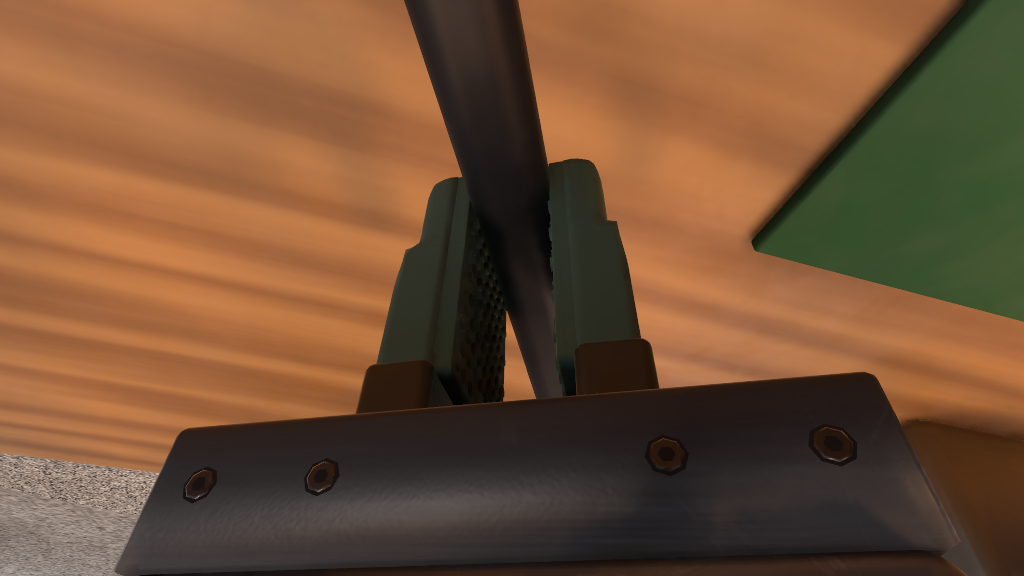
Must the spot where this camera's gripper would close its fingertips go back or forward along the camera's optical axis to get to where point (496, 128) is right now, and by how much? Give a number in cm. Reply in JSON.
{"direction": "back", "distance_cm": 3.7}

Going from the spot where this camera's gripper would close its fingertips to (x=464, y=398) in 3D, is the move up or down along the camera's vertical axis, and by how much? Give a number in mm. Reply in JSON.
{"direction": "down", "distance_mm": 34}

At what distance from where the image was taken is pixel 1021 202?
0.23m

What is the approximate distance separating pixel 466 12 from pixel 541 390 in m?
0.11

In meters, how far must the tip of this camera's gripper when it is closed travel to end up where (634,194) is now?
0.12

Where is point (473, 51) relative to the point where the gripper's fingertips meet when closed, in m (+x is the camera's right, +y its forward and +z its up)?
(-0.010, -0.047, 0.023)

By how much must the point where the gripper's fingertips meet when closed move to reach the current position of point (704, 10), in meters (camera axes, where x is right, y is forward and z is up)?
(0.062, 0.047, 0.080)

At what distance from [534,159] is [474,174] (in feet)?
0.04

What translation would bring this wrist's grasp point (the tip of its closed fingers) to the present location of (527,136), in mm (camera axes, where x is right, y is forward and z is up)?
(-1, -33, 14)

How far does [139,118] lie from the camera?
213 millimetres

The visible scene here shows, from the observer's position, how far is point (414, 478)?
65 millimetres

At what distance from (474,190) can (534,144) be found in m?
0.02

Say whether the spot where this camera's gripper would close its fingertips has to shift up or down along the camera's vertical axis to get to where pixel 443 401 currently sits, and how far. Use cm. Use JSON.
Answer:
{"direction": "down", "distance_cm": 3.3}

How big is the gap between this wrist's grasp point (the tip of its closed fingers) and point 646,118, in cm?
10.7

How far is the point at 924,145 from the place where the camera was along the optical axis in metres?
0.21

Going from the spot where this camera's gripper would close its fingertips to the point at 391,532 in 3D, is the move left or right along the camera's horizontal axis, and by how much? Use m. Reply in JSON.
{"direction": "left", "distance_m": 0.017}

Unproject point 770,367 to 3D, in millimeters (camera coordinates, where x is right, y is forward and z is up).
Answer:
(168, 339, -52)

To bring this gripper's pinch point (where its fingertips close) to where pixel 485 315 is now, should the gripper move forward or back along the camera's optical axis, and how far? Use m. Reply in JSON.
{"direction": "back", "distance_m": 0.020}

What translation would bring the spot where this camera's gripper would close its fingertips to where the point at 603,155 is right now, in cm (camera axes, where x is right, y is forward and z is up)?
(3.5, 9.1, 4.2)

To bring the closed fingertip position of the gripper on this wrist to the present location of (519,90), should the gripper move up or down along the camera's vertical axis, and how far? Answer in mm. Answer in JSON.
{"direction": "up", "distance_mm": 20}
